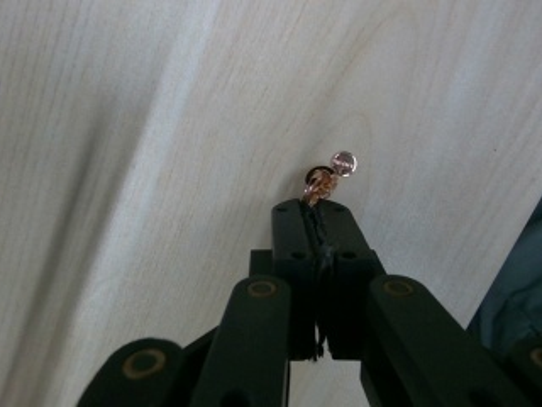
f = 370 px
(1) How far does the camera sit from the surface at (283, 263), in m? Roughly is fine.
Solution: Somewhere near 0.08 m.
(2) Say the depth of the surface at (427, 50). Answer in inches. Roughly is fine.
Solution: Depth: 4 in.
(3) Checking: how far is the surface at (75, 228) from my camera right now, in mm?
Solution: Around 113 mm.
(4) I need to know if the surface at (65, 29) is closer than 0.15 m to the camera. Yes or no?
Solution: yes
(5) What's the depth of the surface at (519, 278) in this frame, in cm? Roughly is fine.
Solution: That's 18 cm.
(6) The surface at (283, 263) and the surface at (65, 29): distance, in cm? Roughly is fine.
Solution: I'd say 9 cm.
